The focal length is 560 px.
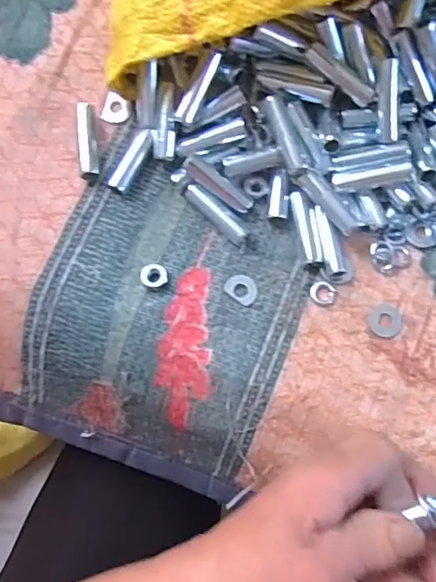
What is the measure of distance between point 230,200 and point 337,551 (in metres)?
0.188

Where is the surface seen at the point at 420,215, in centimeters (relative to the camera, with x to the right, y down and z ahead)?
(11.7, -4.4, 31.9)

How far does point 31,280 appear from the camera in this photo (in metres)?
0.314

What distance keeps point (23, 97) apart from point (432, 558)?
32.6 centimetres

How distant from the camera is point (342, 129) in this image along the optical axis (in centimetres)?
31.0

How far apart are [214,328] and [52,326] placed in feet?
0.288

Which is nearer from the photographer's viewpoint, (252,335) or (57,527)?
(252,335)

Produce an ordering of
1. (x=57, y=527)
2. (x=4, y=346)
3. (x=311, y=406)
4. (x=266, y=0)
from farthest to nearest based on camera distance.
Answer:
(x=57, y=527), (x=4, y=346), (x=311, y=406), (x=266, y=0)

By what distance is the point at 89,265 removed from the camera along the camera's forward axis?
317mm

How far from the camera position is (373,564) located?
9.16 inches

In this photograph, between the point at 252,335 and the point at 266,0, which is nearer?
the point at 266,0

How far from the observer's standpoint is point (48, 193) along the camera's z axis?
325 mm

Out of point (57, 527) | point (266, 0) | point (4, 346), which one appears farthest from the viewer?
point (57, 527)

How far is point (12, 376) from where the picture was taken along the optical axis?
1.124 ft

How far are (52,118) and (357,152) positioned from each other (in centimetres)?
17.6

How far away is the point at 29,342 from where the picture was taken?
32.1 centimetres

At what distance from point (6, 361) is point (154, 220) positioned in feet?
0.384

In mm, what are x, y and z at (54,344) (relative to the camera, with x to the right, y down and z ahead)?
(-90, 30, 319)

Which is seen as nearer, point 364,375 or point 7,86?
point 364,375

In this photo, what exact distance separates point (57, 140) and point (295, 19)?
150 mm

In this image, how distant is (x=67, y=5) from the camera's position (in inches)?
13.78

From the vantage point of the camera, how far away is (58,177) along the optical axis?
329 millimetres

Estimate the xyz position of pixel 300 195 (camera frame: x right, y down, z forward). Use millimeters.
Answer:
(47, -54, 320)
